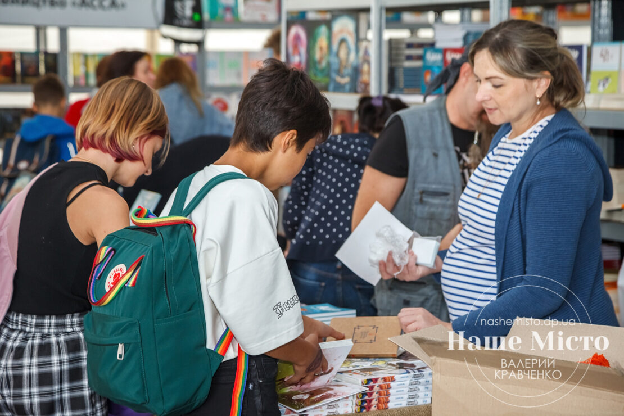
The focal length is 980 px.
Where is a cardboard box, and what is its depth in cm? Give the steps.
Location: (369, 334)
Edges: (330, 325), (399, 334)
Size in the image = √((399 − 330)² + (334 − 325)²) = 70 px
Real size ≈ 18.4 cm
Distance from the camera = focal length × real size ÷ size in the image = 980 × 18.4 ÷ 70 = 257.6 cm
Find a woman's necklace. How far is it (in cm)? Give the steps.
Location: (489, 176)
Edges: (479, 198), (499, 153)
Size in the image = √((499 − 479)² + (198 − 153)²) = 49 px
Real size ≈ 13.5 cm
Distance from the camera = focal length × real size ÷ size in the image = 980 × 13.5 ÷ 49 = 270.0 cm
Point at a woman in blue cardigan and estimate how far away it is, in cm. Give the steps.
Location: (525, 199)
Edges: (505, 334), (542, 27)
Size in the image = √((542 − 505)² + (334 − 27)²) = 309 px
Real size ≈ 79.4 cm
Distance from the camera = focal length × real size ÷ size in the image = 980 × 79.4 ÷ 309 = 251.8 cm
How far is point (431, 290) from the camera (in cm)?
314.4
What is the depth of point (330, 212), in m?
3.498
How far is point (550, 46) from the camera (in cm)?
254.4
